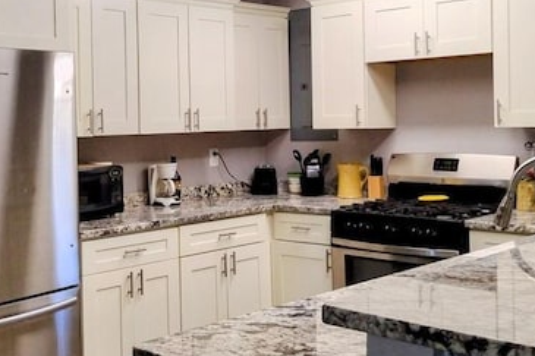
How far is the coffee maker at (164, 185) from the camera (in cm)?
438.7
